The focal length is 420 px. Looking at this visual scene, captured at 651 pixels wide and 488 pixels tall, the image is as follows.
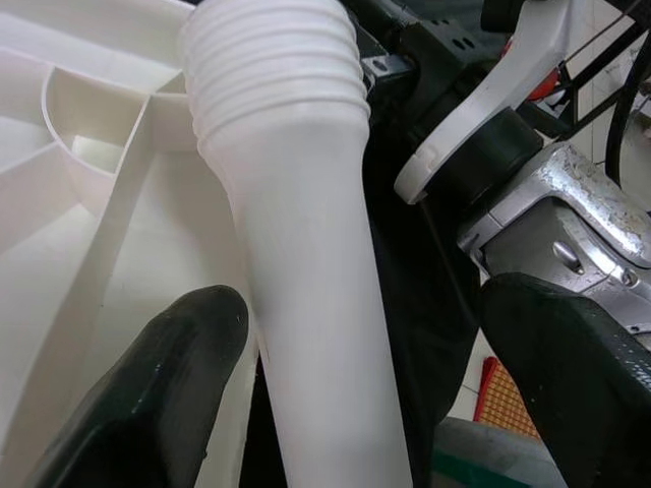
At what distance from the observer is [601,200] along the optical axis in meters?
0.136

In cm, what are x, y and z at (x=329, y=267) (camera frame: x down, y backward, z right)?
(0.5, -10.6, 0.0)

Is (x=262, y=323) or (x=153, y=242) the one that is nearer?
(x=262, y=323)

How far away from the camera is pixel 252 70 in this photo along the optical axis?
0.105 metres

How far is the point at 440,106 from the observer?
150 mm

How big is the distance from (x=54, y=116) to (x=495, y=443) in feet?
1.055

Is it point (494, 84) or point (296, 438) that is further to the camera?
point (494, 84)

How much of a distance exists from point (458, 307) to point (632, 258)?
0.073 metres

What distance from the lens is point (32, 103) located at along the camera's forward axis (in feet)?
0.484

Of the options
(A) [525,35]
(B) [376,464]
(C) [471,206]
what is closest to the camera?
(B) [376,464]

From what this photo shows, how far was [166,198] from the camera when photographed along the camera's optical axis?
0.164 meters

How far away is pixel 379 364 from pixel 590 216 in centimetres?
8.9

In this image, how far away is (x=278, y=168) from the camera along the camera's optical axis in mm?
108

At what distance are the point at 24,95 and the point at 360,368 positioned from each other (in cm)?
15.2

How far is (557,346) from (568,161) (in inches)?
3.63

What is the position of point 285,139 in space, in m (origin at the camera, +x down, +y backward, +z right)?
(-0.028, -0.107, -0.011)

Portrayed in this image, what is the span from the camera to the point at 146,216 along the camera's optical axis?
0.518 feet

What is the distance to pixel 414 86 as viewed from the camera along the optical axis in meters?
0.153

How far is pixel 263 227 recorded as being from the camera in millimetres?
109

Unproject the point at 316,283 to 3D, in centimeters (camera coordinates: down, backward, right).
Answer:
(0.9, -10.5, -0.3)

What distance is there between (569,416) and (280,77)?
0.321 feet

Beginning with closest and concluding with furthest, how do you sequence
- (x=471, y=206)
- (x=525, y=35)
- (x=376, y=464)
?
(x=376, y=464)
(x=525, y=35)
(x=471, y=206)

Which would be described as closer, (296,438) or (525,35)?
(296,438)
